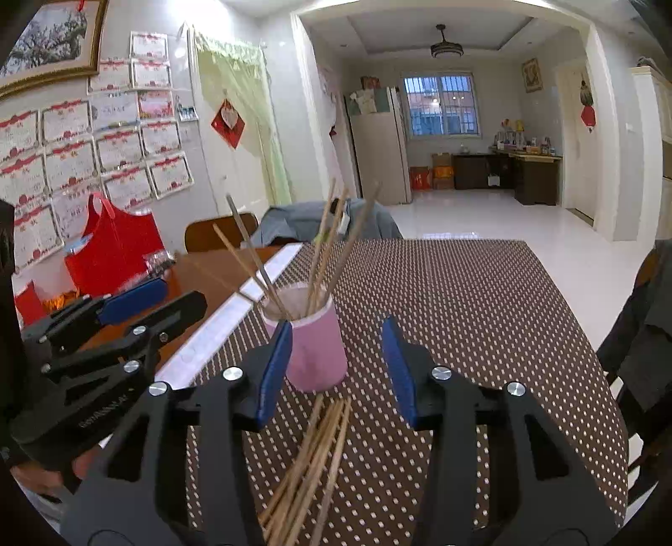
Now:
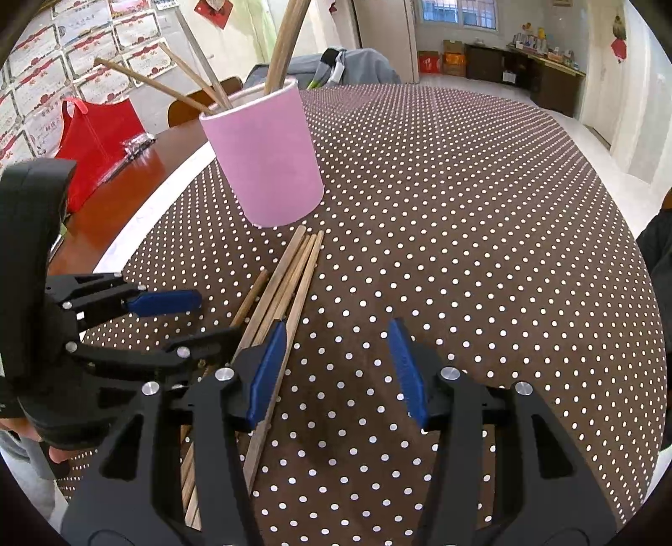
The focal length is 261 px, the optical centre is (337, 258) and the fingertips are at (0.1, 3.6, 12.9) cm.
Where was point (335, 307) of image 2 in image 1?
[364, 449]
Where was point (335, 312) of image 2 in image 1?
[364, 452]
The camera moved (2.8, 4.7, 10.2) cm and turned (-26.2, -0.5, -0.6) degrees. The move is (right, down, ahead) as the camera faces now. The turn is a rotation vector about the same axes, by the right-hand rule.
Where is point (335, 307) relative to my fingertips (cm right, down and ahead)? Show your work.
Same point in image 1: (364, 449)
Lens distortion: too large to triangulate
Estimated depth ≈ 16.4 cm
Right of the camera = (x - centre x) · depth / focal length = (335 - 337) · 16.4 / 261 = -0.1 cm
Down from the camera = (y - centre y) · depth / focal length = (307 - 258) · 16.4 / 261 = 3.1 cm
From the fingertips = (right, down, depth) - fingertips = (-0.1, 3.1, 16.4) - (0.1, 3.6, 12.9) = (-0.2, -0.5, 3.5) cm
Between the fingers? no
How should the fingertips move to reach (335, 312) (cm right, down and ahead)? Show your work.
Same point in image 1: (364, 452)
Lens distortion: too large to triangulate
Estimated depth ≈ 16.2 cm
Right of the camera = (x - centre x) · depth / focal length = (335 - 337) · 16.2 / 261 = -0.1 cm
Down from the camera = (y - centre y) · depth / focal length = (312 - 258) · 16.2 / 261 = 3.4 cm
From the fingertips = (right, down, depth) - fingertips = (-0.1, 3.4, 16.2) - (0.1, 3.6, 12.9) = (-0.2, -0.2, 3.3) cm
Between the fingers? no
